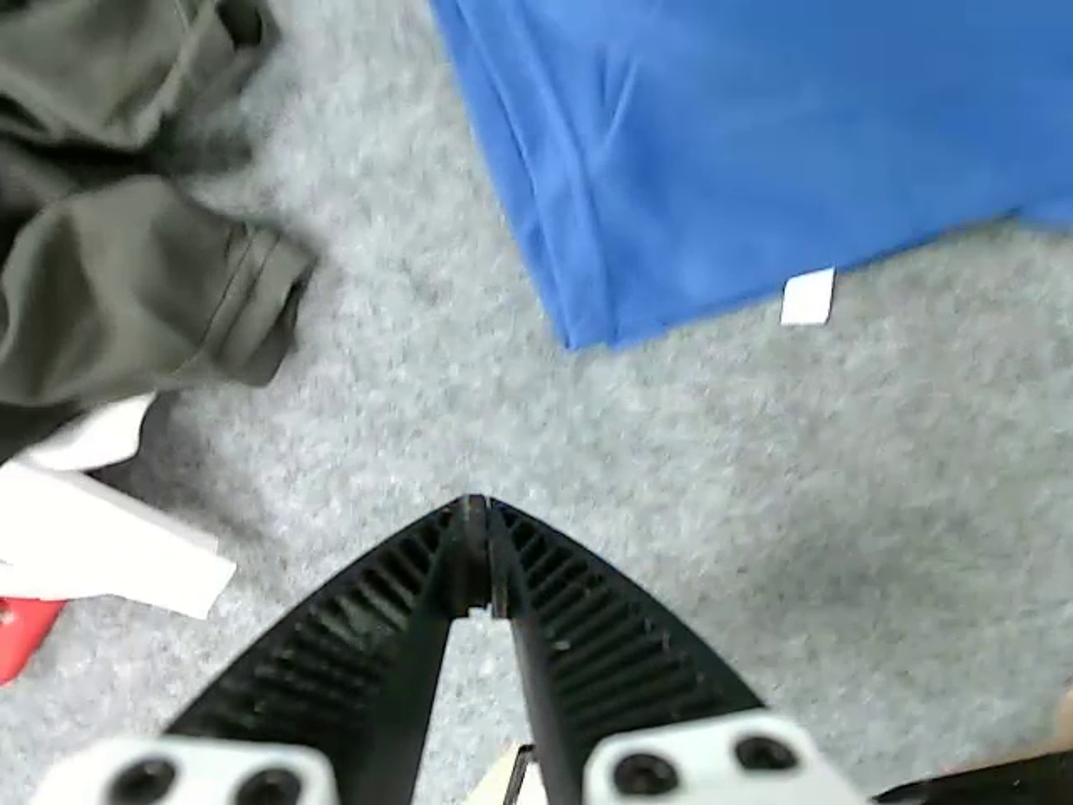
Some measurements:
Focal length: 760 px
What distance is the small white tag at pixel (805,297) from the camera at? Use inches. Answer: 9.3 in
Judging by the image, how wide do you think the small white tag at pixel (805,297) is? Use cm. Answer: 1.5 cm
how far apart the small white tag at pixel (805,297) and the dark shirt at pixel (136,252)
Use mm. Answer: 196 mm
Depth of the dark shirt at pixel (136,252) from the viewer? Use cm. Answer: 20.9 cm
